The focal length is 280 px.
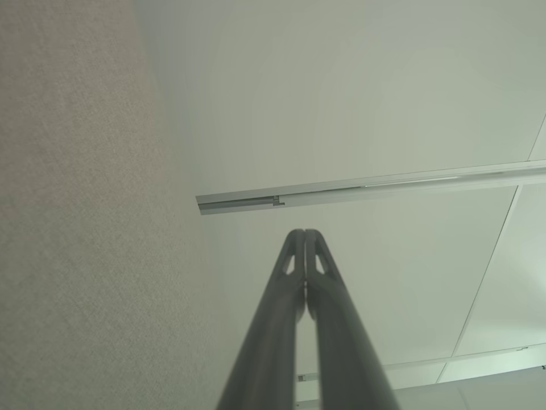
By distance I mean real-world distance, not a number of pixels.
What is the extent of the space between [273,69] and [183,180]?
224 millimetres

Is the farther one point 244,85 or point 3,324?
point 244,85

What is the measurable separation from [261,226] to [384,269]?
357 mm

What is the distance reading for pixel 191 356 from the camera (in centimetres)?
34.8

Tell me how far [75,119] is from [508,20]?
23.75 inches

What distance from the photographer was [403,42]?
0.415m

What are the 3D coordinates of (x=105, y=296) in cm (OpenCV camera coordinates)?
(-13.0, 7.2, 22.8)

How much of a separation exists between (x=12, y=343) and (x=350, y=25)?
19.71 inches

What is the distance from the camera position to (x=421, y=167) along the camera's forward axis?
20.83 inches

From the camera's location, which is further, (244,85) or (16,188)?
(244,85)

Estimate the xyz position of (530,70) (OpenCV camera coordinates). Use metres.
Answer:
(0.456, -0.242, 0.434)

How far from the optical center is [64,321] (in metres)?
0.190

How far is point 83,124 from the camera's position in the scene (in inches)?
9.21

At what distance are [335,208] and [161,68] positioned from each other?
411 millimetres

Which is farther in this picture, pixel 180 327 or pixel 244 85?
pixel 244 85

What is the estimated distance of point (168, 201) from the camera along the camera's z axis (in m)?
0.360

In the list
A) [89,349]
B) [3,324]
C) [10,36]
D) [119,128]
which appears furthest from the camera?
[119,128]

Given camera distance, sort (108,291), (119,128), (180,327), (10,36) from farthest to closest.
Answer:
(180,327)
(119,128)
(108,291)
(10,36)

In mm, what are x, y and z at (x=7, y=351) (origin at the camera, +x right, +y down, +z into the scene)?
(-141, 77, 153)

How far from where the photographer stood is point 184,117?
20.56 inches

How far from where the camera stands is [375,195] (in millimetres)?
594

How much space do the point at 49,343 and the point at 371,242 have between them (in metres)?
0.624

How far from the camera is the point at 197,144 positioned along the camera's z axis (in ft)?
1.832
